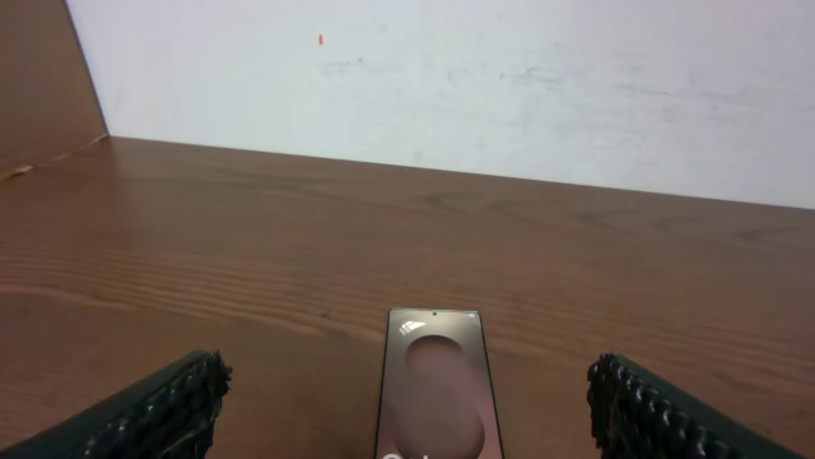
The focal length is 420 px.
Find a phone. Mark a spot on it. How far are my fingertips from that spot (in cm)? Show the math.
Where the fingertips would meet: pixel (406, 376), depth ≈ 9.5 cm
Phone: pixel (437, 425), depth ≈ 26.2 cm
Ahead = object depth − fingertip depth = 26.2 − 9.5 = 16.7 cm
Right of the fingertips ≈ 1.8 cm
Down from the fingertips ≈ 9.0 cm
Total distance = √(ahead² + right² + down²) = √(16.7² + 1.8² + 9.0²) = 19.1 cm
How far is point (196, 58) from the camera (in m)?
0.56
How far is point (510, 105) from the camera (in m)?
0.56
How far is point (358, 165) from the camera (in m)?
0.60
